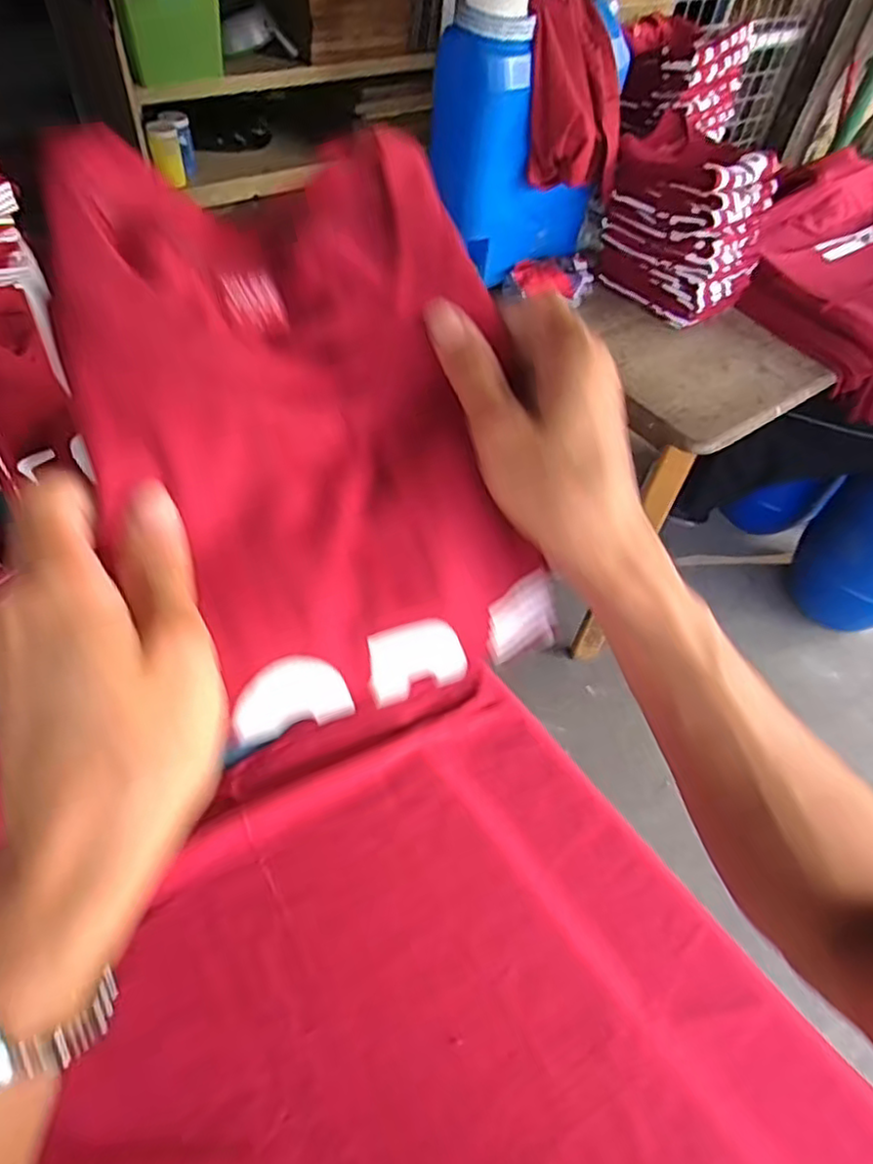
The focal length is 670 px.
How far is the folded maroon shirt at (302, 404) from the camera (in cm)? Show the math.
Edge pixels: (102, 129), (248, 753)
Actual span ≈ 25.9 cm
Span in the image = √((248 − 102)² + (753 − 129)²) = 641 px
Distance from the camera = focal length × actual span ÷ span in the image = 670 × 25.9 ÷ 641 = 27.1 cm
